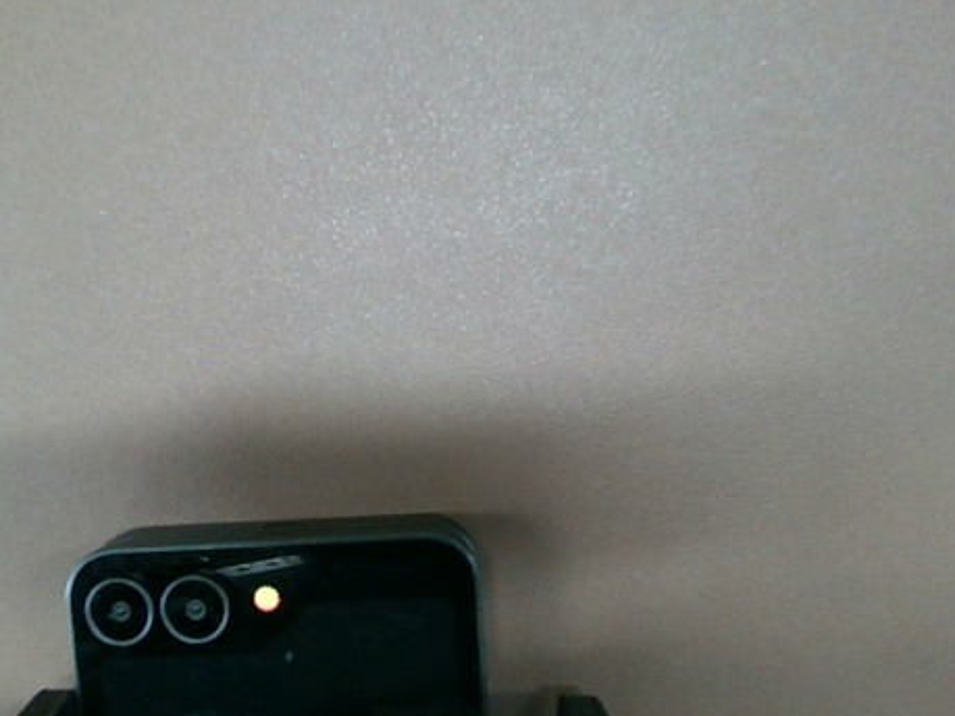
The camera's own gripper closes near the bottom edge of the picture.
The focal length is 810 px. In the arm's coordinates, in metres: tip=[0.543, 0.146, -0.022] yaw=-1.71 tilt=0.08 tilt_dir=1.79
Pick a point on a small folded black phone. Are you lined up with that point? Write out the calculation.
Small folded black phone: pixel (286, 712)
Where the gripper would land: (322, 711)
Error right in the picture ~ -0.003 m
Error up in the picture ~ 0.013 m
Picture right, in the arm's axes = (cos(yaw), sin(yaw)) = (cos(-1.71), sin(-1.71)) = (-0.139, -0.990)
Picture up, in the arm's axes = (-sin(yaw), cos(yaw)) = (0.990, -0.139)
Move = error right * picture right + error up * picture up = -0.003 * (-0.139, -0.990) + 0.013 * (0.990, -0.139) = (0.013, 0.001) m
Target = tip + move = (0.543, 0.146) + (0.013, 0.001) = (0.556, 0.147) m
Length of the move = sqrt(0.013**2 + 0.001**2) = 0.013 m
Lined up (within 0.02 m)? 0.013 < 0.02, so yes
